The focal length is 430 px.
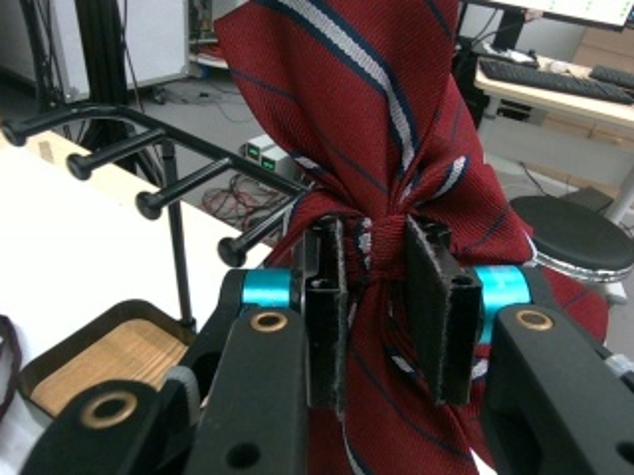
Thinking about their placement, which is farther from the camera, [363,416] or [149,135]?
[149,135]

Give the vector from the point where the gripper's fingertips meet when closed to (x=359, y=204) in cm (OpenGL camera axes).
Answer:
(-0.2, 1.4, 1.2)

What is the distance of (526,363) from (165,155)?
214 millimetres

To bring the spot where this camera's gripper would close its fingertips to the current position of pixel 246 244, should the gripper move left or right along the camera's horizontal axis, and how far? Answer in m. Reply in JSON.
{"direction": "left", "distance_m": 0.038}

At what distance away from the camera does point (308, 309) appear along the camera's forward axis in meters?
0.077

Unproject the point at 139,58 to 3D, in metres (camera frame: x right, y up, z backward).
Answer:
(-0.846, 0.858, -2.074)

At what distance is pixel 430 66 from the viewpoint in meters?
0.088

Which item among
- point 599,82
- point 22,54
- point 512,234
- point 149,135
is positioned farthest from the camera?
point 22,54

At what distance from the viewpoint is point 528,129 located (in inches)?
61.18

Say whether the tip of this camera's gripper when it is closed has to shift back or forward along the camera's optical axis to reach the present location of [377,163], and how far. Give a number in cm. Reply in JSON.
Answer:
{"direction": "back", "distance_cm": 1.8}

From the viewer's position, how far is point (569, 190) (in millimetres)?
2157

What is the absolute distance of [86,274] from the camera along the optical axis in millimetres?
392

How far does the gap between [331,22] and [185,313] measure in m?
0.268

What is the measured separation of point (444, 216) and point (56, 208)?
46.7cm

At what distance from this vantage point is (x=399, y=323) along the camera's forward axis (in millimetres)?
103

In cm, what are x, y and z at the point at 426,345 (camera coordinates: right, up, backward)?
(2.2, -2.1, -8.5)

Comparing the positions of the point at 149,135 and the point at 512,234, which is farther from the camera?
the point at 149,135

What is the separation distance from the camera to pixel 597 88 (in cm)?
121.2

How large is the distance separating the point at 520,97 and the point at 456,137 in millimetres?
1198

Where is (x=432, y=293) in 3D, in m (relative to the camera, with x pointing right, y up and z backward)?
(0.022, -0.011, -0.081)

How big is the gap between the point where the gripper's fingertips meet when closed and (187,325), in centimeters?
24.4

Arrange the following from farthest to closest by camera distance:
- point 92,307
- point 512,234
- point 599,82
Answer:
point 599,82 > point 92,307 > point 512,234

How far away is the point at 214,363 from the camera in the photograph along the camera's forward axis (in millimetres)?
73

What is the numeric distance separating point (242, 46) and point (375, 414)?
0.284ft

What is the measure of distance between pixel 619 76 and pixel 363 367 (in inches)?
65.75

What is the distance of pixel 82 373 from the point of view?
30.3 centimetres

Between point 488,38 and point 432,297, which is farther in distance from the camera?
point 488,38
